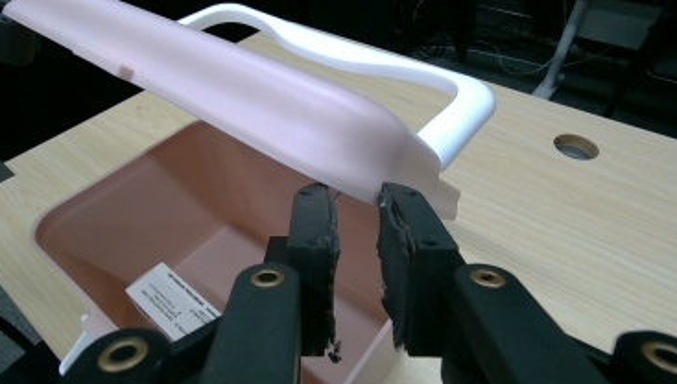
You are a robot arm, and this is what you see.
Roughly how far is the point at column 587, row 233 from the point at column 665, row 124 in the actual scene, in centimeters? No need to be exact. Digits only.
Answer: 157
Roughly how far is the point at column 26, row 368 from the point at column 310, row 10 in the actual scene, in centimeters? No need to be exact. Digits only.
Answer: 159
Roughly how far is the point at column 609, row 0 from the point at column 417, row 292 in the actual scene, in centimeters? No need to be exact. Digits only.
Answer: 182
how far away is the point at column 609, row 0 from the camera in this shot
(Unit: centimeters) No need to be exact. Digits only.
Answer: 146
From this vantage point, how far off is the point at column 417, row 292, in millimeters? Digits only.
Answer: 77
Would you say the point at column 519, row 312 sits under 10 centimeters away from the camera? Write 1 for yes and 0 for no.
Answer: 1
